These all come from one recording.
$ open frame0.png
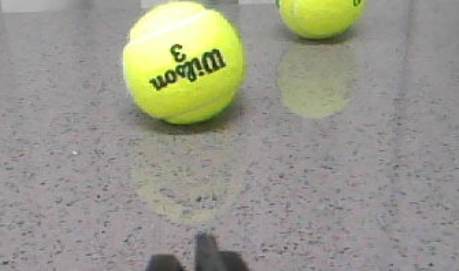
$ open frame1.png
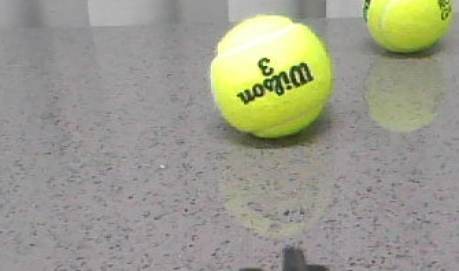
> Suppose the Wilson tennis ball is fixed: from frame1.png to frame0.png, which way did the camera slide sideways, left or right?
Right.
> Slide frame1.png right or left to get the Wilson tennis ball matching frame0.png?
Left.
